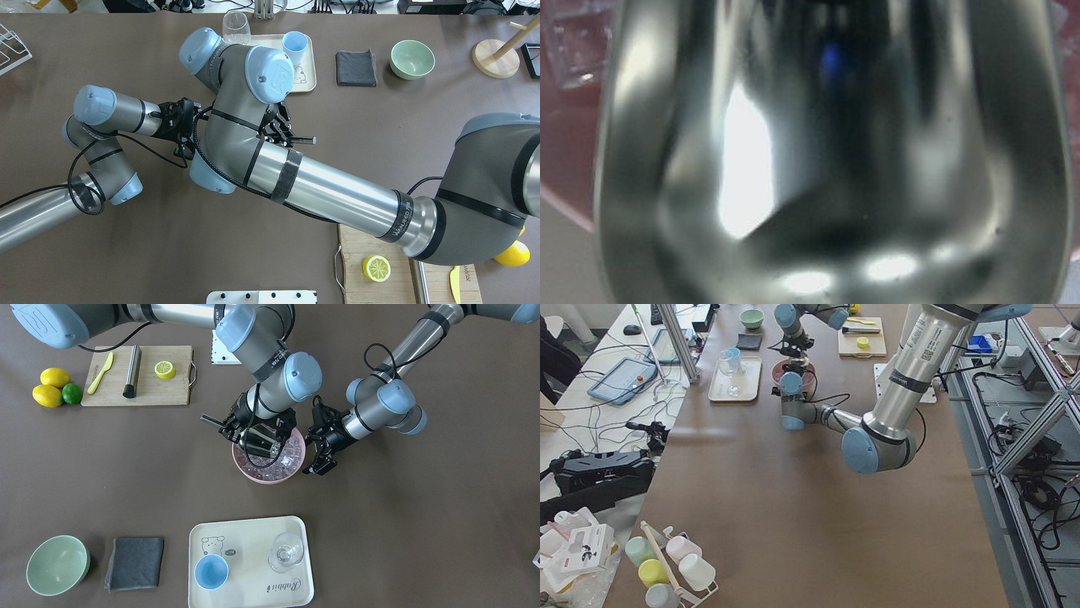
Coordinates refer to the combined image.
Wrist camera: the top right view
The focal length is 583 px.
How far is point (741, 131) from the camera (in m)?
0.13
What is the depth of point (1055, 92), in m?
0.12
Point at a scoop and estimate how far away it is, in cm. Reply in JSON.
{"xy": [828, 182], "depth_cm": 13.6}
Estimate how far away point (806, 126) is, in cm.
13.6
